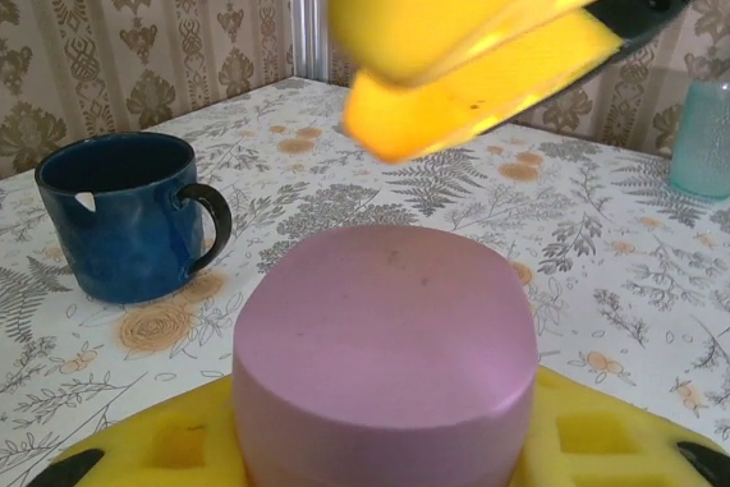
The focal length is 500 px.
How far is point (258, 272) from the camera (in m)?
0.352
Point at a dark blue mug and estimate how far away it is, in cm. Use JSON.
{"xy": [123, 194], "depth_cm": 27.2}
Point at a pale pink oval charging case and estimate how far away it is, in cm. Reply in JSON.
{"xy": [384, 363], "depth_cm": 5.5}
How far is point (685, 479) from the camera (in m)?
0.054
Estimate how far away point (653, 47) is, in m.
0.567
